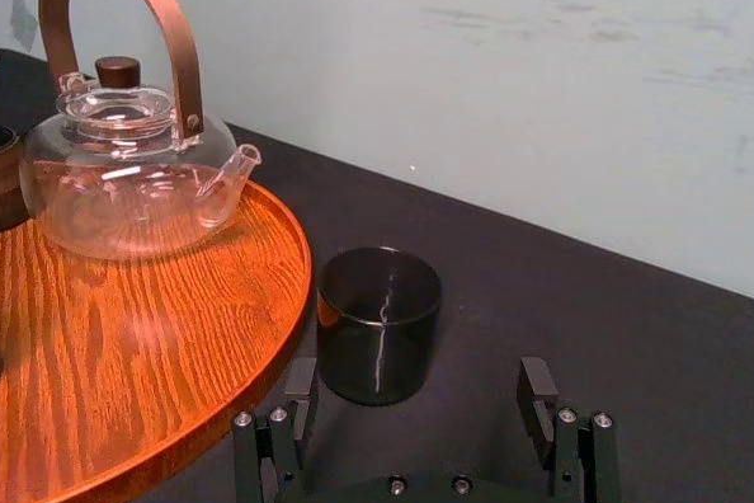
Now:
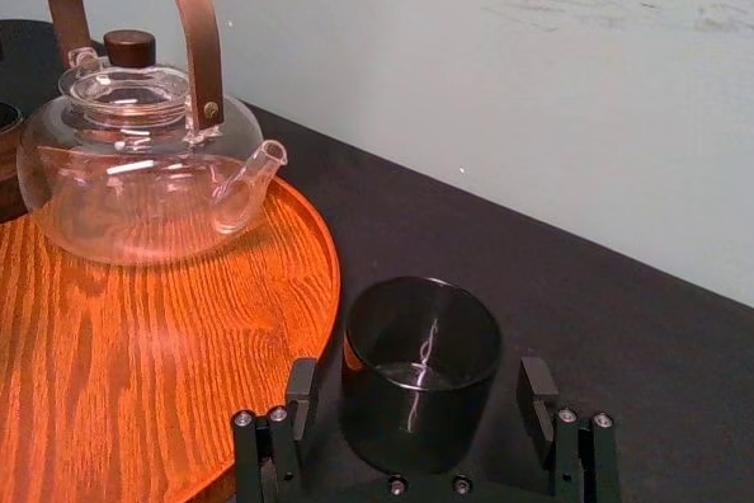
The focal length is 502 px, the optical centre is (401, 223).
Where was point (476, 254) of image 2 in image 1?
[427, 237]
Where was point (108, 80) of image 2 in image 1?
[96, 100]
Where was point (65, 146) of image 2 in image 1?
[62, 158]
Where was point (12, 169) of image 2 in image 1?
[11, 183]
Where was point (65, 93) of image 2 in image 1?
[62, 111]
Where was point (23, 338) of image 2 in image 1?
[40, 322]
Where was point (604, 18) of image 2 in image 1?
[521, 32]
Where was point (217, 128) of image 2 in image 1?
[198, 137]
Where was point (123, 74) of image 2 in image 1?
[113, 94]
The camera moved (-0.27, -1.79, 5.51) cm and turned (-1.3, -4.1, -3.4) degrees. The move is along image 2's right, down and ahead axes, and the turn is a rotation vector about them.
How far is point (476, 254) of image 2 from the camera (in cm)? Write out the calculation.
Same point in image 1: (427, 237)
Lens distortion: small
Without the rotation = (427, 237) rotated by (1.3, 4.1, 3.4) degrees = (463, 228)
Disparity in y = 228 - 254 = -26 px
Pixels from centre = 228 - 223 = 5 px
Depth = (focal length * move down - pixels from centre * move ahead) / disparity = (502 * (-1.79) - 5 * 5.51) / (-26) = (-898.58 - 27.55) / (-26) = -926.13 / (-26) = 35.6 cm
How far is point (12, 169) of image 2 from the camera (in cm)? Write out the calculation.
Same point in image 1: (11, 183)
Lens distortion: small
Without the rotation = (11, 183) rotated by (1.3, 4.1, 3.4) degrees = (68, 153)
Disparity in x = 68 - 12 = 56 px
Pixels from centre = 68 - 401 = -333 px
Depth = (focal length * move right - pixels from centre * move ahead) / disparity = (502 * (-0.27) - (-333) * 5.51) / 56 = (-135.54 - (-1834.83)) / 56 = 1699.29 / 56 = 30.3 cm
